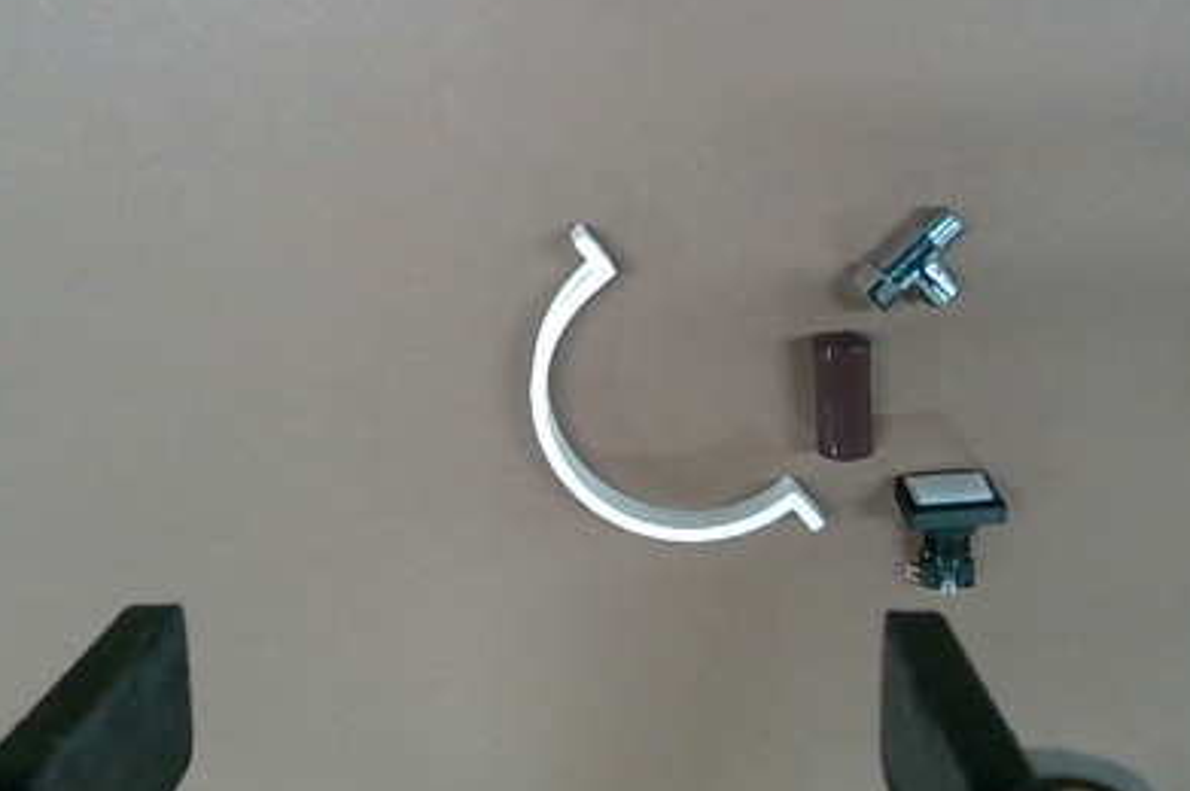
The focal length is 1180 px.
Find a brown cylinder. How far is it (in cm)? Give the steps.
Pixel: (847, 418)
Edges: (840, 332), (846, 460)
Size in the image = √((846 − 840)² + (460 − 332)²) = 128 px
True size ≈ 6.5 cm
Depth = focal length × true size / size in the image = 1180 × 6.5 / 128 = 59.9 cm
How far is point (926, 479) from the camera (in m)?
0.622
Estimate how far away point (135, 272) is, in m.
0.603
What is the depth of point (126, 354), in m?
0.612
